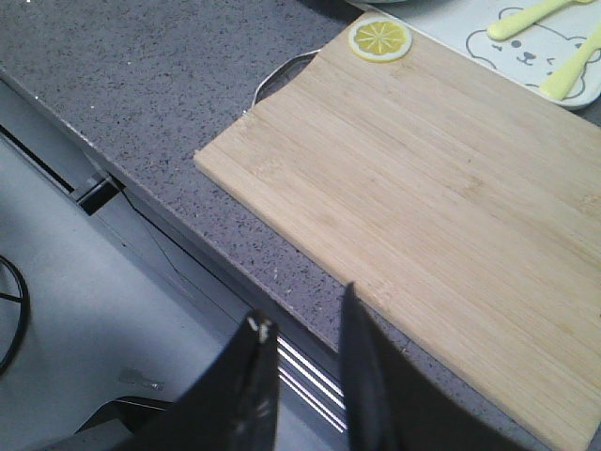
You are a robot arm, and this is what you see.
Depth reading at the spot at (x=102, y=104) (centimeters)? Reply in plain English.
Looks like 42.3 centimeters.
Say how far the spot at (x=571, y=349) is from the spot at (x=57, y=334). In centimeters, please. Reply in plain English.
Somewhere around 118.4 centimeters.
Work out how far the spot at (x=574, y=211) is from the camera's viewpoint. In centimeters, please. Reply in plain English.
34.1 centimeters or so.
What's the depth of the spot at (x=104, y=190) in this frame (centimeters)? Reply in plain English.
The spot at (x=104, y=190) sits about 63.7 centimeters away.
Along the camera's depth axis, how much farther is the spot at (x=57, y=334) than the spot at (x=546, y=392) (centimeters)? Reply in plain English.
It's 88.4 centimeters farther away.
